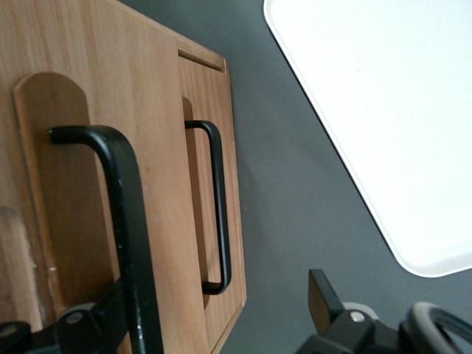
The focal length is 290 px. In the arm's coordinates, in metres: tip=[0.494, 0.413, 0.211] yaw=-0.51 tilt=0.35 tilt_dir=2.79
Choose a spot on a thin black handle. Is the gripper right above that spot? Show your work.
Thin black handle: at (210, 287)
Spot straight below the gripper: (293, 186)
Gap right in the picture ≈ -0.059 m
Gap up in the picture ≈ -0.079 m
Picture right, in the arm's axes = (cos(yaw), sin(yaw)) = (cos(-0.51), sin(-0.51)) = (0.873, -0.488)
Picture up, in the arm's axes = (-sin(yaw), cos(yaw)) = (0.488, 0.873)
Move = gap right × picture right + gap up × picture up = -0.059 × (0.873, -0.488) + (-0.079) × (0.488, 0.873) = (-0.090, -0.040) m
Target = tip + move = (0.494, 0.413) + (-0.090, -0.040) = (0.404, 0.373) m
Distance to move = √((-0.090)² + (-0.040)²) = 0.098 m
Lined up (within 0.02 m)? 0.098 ≥ 0.02, so no
